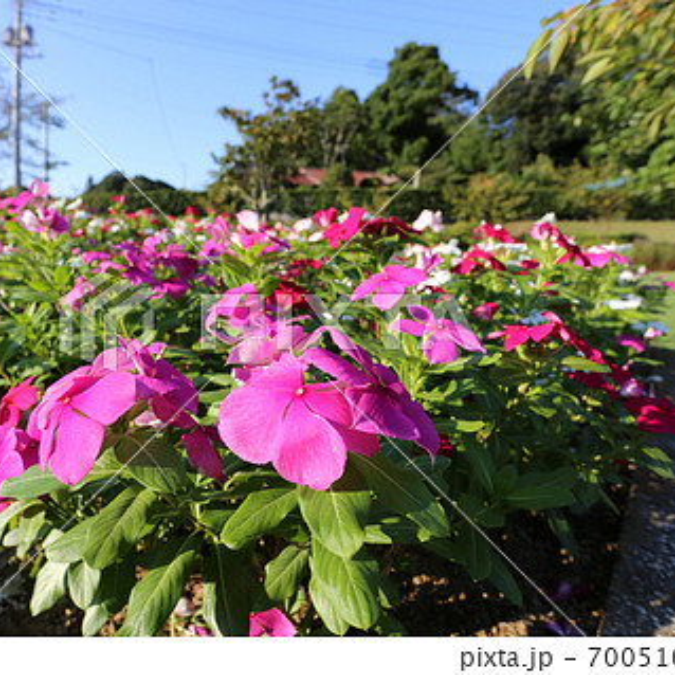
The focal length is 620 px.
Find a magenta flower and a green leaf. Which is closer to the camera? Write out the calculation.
Magenta flower: pixel (293, 426), depth ~ 18.4 cm
Green leaf: pixel (159, 587), depth ~ 23.6 cm
Depths: 18.4 < 23.6
Closer: magenta flower
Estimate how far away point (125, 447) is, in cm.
21.5
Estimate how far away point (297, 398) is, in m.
0.188
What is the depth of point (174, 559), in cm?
24.6
